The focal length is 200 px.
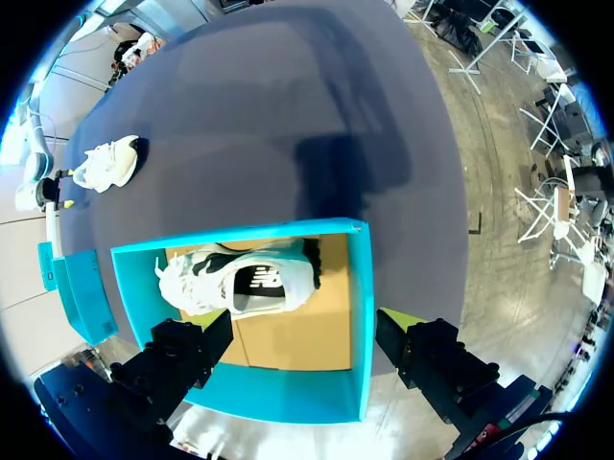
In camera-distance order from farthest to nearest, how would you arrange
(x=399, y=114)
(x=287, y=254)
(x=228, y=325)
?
(x=399, y=114)
(x=287, y=254)
(x=228, y=325)

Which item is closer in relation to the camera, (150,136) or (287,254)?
(287,254)

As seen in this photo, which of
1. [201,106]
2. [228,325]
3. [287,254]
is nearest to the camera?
[228,325]

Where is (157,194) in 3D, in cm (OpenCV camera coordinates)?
(-31.4, -8.7, 34.3)

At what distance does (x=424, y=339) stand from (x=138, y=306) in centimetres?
39.8

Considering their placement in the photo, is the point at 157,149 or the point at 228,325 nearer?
the point at 228,325

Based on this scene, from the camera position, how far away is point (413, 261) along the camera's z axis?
306 mm

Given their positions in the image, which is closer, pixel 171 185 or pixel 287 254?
pixel 287 254

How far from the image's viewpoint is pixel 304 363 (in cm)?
33.9

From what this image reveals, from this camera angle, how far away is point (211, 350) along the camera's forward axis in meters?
0.08

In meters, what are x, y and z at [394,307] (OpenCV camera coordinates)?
(0.157, 0.128, 0.317)

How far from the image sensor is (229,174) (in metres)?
0.32

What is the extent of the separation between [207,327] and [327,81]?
1.278 ft

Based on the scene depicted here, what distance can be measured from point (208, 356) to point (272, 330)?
0.29 metres

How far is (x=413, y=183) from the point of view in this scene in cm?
29.3

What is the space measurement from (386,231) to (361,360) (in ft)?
0.65

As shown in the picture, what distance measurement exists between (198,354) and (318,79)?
0.41 meters

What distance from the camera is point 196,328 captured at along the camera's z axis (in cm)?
7.6

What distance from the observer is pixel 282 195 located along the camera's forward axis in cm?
31.7

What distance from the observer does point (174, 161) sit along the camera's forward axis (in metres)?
0.33

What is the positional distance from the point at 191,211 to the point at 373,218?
0.32m

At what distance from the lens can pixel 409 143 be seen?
11.27 inches

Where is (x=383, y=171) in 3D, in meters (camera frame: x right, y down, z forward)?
(0.124, -0.102, 0.297)
